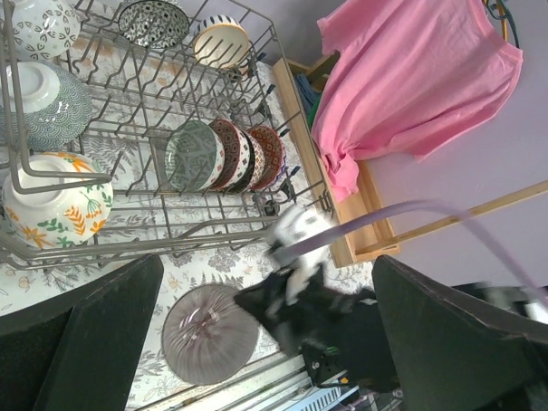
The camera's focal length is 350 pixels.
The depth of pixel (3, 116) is 40.0 centimeters.
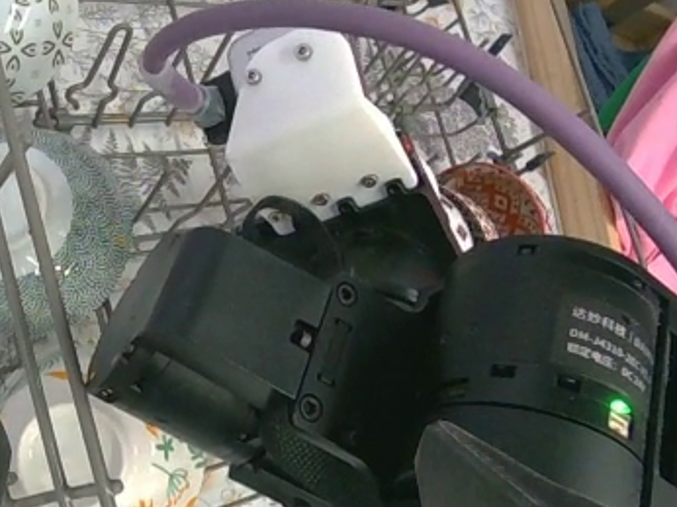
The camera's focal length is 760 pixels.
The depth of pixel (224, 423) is 22.0 centimeters.
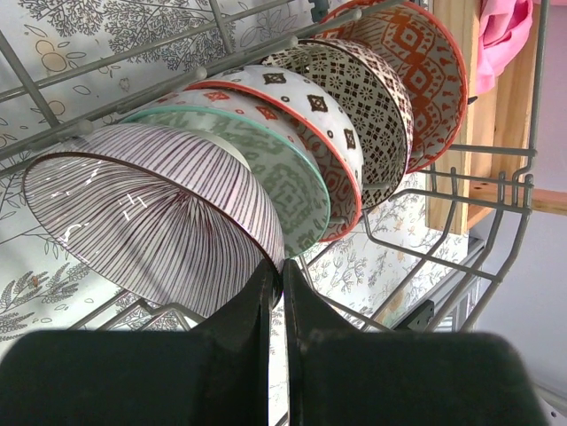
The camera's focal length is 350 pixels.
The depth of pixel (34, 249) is 19.8 centimeters.
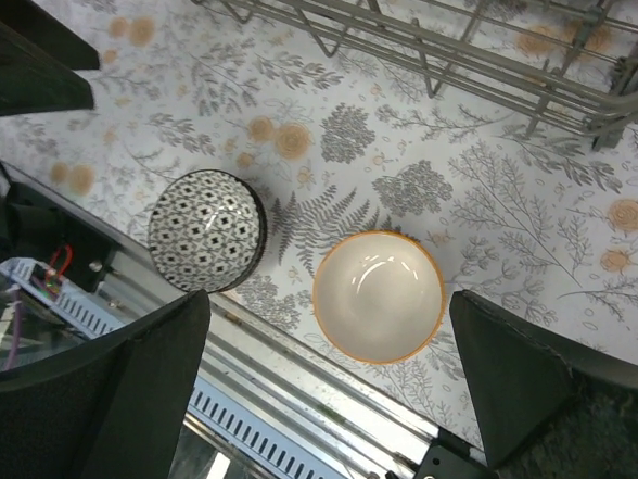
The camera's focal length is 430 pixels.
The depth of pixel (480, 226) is 38.2 centimeters.
